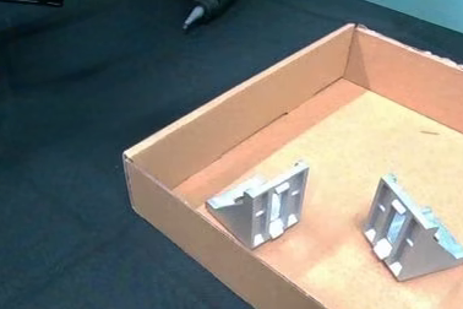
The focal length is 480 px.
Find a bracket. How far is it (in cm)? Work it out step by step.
Position in the image: (409, 238)
Endpoints: (374, 199), (436, 270)
Apparent size = sqrt((436 - 374)^2 + (270 - 199)^2) = 94 px
True size ≈ 4.5 cm
Distance = focal length * true size / apparent size = 480 * 4.5 / 94 = 23.0 cm
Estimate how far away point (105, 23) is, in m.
0.429
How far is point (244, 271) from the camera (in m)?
0.216
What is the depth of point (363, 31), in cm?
33.1
